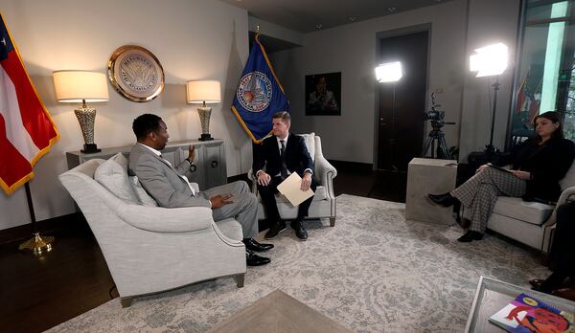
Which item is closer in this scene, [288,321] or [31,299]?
[288,321]

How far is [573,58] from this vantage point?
3584mm

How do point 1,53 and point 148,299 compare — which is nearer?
point 148,299

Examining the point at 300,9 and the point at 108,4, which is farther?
the point at 300,9

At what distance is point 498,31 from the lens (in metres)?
3.94

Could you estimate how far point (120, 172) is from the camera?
1637 mm

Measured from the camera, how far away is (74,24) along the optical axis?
2902 millimetres

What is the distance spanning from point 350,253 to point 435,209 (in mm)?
1083

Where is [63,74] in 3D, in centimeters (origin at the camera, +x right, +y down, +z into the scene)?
(-186, -77, 251)

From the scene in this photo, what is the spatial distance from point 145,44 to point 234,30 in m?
1.41

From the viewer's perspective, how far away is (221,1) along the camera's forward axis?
13.7 ft

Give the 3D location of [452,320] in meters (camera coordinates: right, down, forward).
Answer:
(0.86, 0.80, 1.58)

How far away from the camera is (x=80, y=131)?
3.01 m

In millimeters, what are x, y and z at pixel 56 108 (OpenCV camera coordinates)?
(-2174, -545, 2834)

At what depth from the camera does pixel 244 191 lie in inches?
94.7

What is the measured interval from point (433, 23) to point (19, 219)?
5.61 metres

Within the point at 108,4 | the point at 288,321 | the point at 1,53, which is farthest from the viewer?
the point at 108,4

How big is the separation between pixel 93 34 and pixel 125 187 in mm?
2290

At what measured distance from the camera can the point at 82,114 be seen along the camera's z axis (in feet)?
9.02

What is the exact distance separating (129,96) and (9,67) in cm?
105

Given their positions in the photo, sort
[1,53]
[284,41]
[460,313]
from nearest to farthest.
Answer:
[460,313]
[1,53]
[284,41]

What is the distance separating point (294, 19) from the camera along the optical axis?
498 cm

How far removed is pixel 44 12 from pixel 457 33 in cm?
496
